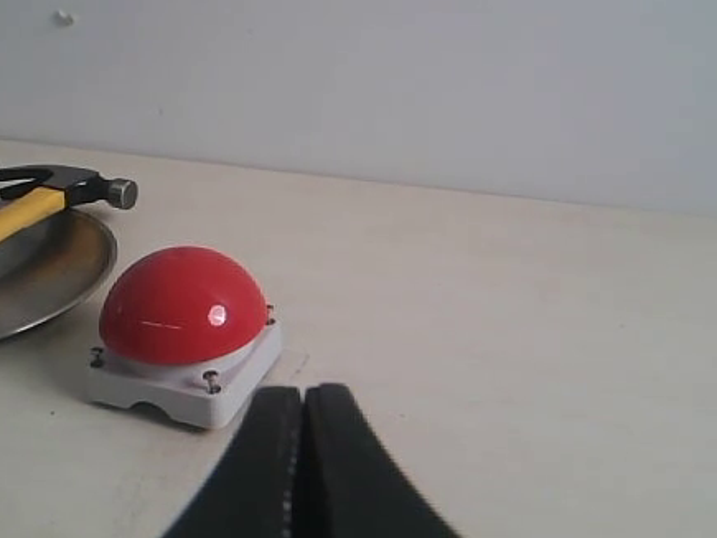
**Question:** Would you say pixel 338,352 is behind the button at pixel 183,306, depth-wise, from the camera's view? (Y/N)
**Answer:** Y

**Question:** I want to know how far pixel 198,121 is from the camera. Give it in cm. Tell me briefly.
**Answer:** From where the picture was taken, pixel 198,121 is about 75.3 centimeters away.

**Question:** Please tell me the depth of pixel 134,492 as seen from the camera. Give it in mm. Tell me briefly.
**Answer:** Pixel 134,492 sits 389 millimeters from the camera.

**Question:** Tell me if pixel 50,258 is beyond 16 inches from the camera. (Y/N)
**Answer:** Y

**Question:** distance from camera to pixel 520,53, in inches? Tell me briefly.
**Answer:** Pixel 520,53 appears at a camera distance of 25.6 inches.

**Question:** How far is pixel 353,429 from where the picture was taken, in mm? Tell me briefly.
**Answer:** Looking through the camera, pixel 353,429 is about 102 millimeters away.

